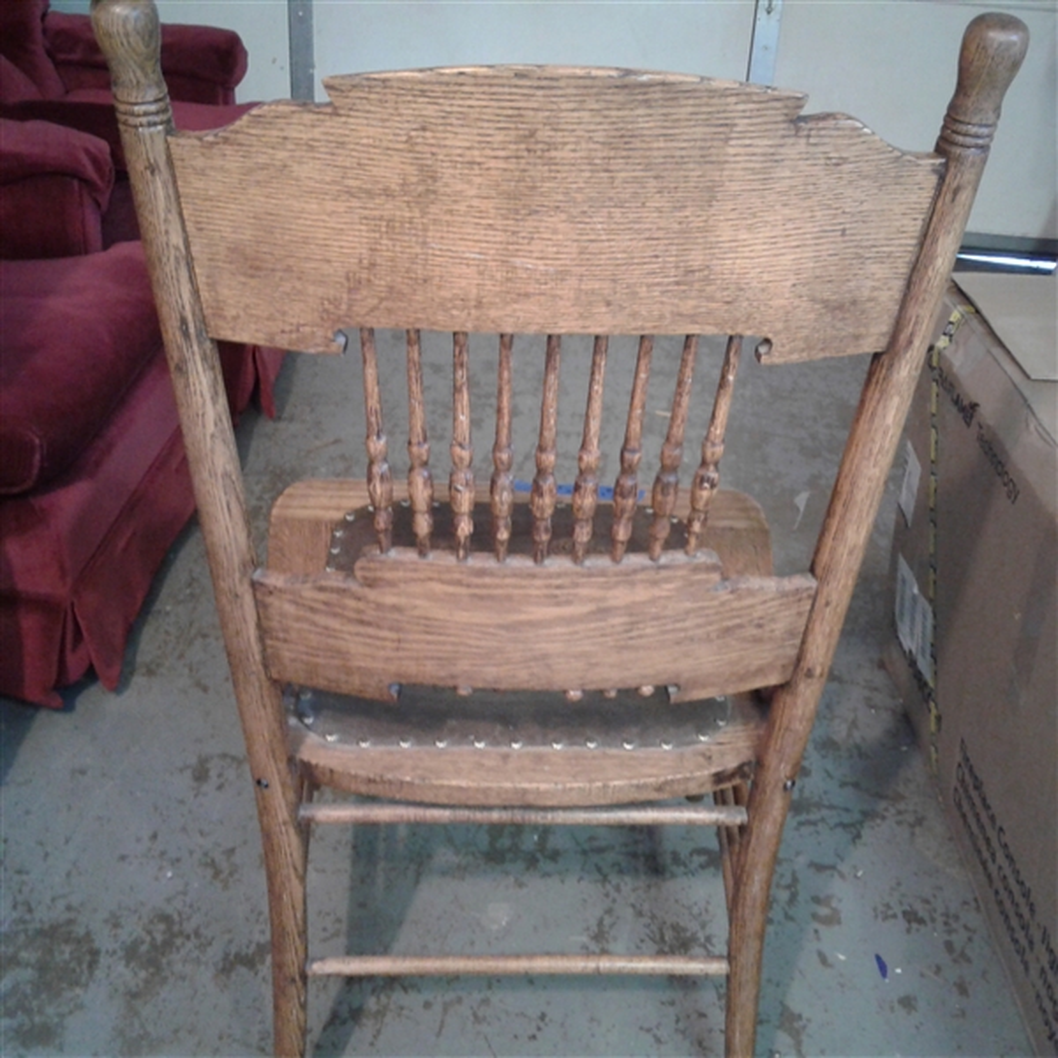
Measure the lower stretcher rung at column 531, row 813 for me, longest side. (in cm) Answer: approximately 33.5 centimeters
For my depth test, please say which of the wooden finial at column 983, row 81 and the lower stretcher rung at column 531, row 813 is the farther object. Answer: the lower stretcher rung
